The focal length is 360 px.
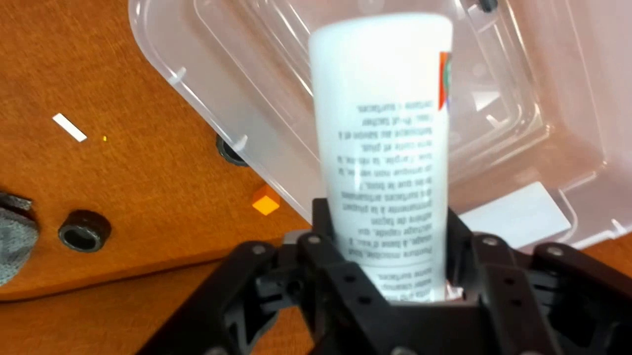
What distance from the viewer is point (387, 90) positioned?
0.118m

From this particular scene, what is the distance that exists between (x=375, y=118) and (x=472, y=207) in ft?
1.207

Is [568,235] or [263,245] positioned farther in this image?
[568,235]

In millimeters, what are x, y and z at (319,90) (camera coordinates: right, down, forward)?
(1, -32, 131)

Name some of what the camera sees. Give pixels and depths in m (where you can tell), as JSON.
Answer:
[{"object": "clear plastic storage box", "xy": [202, 68]}, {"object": "black ring", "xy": [230, 150]}, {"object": "white bottle", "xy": [382, 148], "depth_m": 0.123}, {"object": "orange cube", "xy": [266, 199], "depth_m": 0.496}]

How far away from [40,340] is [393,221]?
678 mm

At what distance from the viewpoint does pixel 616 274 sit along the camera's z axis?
10.7 centimetres

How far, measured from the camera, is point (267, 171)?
30.8 centimetres

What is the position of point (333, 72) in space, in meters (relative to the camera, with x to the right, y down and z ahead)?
(0.006, -0.036, 0.123)

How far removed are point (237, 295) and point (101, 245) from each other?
53.3cm

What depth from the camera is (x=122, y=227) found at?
1.794 ft

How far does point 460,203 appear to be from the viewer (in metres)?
0.454

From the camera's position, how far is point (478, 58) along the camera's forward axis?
0.375 metres

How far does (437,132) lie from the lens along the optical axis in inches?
4.94

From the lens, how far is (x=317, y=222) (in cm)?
14.2

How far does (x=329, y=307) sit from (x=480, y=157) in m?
0.414

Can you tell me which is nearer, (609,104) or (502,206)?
(609,104)

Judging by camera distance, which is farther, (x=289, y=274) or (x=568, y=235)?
(x=568, y=235)
